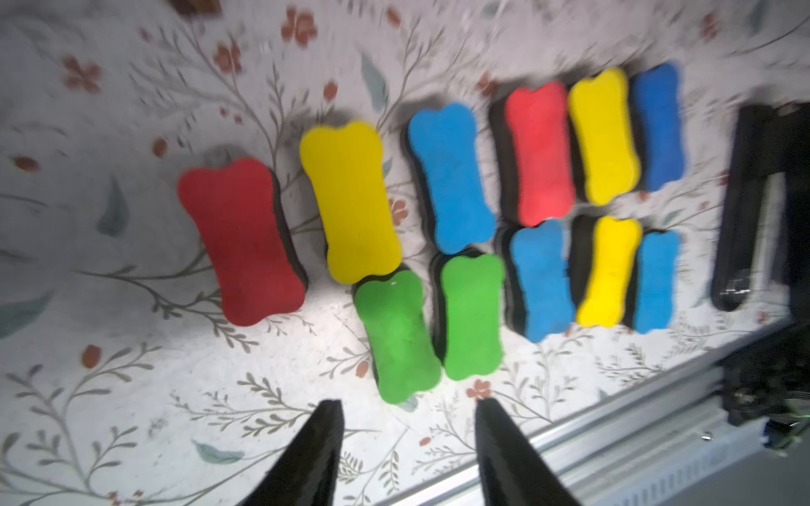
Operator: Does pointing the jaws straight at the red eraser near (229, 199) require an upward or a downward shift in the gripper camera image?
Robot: up
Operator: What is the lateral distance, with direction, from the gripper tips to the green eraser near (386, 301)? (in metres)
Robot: left: 0.009
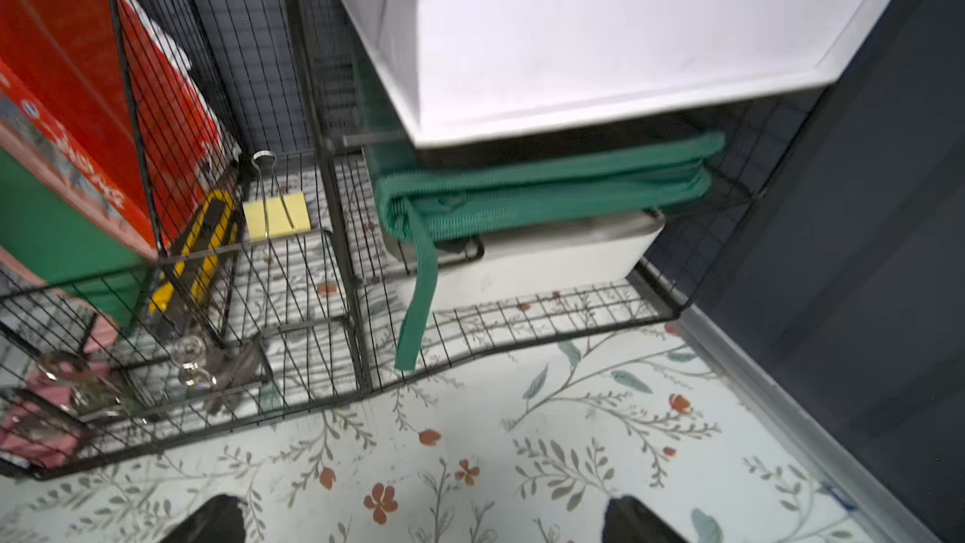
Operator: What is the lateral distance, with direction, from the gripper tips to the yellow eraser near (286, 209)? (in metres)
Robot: left: 0.123
